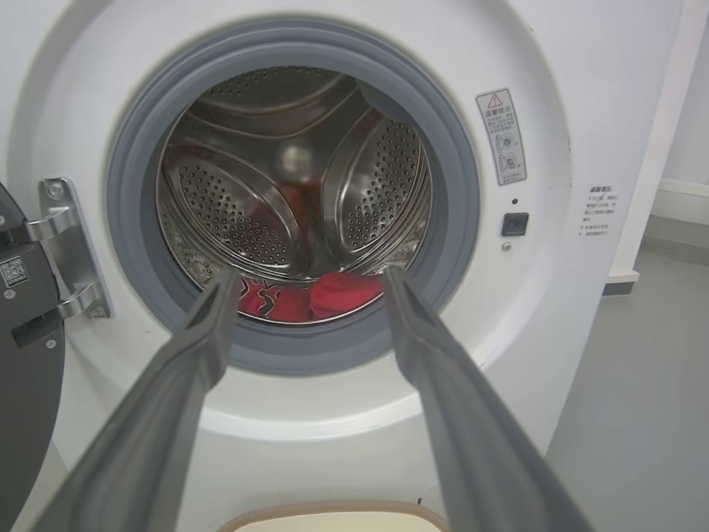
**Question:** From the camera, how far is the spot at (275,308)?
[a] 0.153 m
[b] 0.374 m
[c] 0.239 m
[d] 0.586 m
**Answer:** d

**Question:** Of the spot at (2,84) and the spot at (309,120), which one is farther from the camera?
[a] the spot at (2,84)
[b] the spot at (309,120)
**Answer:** b

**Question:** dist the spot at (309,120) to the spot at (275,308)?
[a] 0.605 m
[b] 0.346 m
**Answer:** b

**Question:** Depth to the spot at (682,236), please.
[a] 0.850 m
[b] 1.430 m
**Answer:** b

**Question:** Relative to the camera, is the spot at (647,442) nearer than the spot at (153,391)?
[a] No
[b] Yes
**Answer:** a

